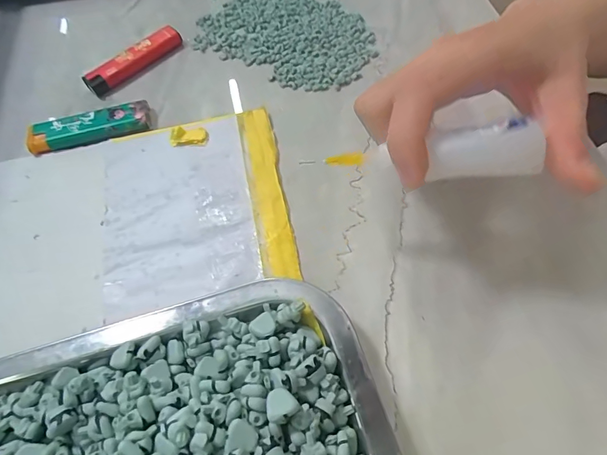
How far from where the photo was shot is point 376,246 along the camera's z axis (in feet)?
0.785

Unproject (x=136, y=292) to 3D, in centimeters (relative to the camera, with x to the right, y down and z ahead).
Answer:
(-9.1, 3.6, 23.0)

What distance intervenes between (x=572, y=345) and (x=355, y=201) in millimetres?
134

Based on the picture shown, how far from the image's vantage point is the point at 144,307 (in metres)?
0.226

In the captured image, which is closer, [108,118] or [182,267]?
[182,267]

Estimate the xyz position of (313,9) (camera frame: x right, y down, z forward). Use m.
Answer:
(0.008, -0.178, 0.342)

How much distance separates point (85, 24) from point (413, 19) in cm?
27.7

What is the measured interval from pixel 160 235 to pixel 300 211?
8.3cm

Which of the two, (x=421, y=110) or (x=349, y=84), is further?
(x=349, y=84)

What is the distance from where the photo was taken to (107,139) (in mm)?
286

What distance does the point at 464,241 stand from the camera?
23.6 centimetres

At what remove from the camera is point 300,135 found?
0.280 m

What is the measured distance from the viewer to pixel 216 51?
32.6cm

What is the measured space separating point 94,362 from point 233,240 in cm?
9.3

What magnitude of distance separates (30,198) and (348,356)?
8.78 inches

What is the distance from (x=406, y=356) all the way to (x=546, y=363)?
6.7 centimetres

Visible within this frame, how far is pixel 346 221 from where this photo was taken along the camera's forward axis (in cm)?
24.8

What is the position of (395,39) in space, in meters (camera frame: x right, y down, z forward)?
(0.071, -0.145, 0.323)

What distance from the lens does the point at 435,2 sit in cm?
34.3

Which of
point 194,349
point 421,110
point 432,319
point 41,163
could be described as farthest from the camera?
point 41,163

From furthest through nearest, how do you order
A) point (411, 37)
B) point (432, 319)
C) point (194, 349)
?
point (411, 37), point (432, 319), point (194, 349)

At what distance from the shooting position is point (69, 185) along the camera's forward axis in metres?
0.271

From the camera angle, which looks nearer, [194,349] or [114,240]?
[194,349]
